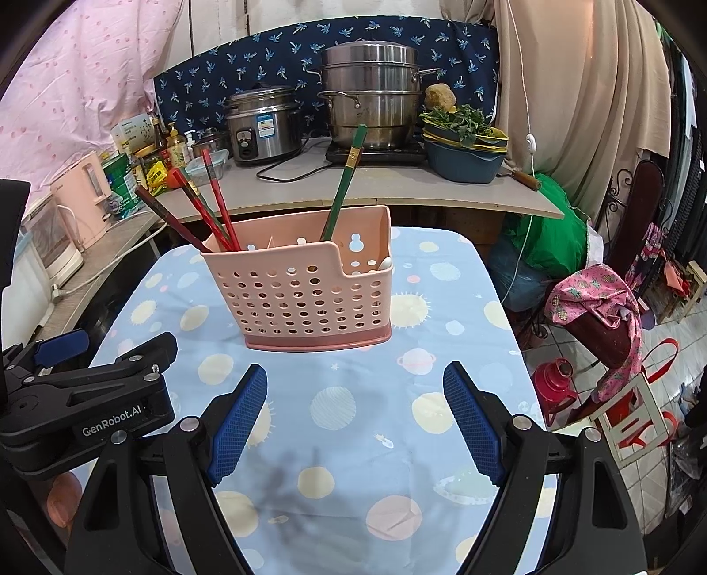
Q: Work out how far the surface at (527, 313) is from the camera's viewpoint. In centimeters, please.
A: 100 cm
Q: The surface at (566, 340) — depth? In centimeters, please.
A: 114 cm
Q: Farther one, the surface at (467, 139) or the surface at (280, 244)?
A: the surface at (467, 139)
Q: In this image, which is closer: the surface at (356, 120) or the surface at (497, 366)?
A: the surface at (497, 366)
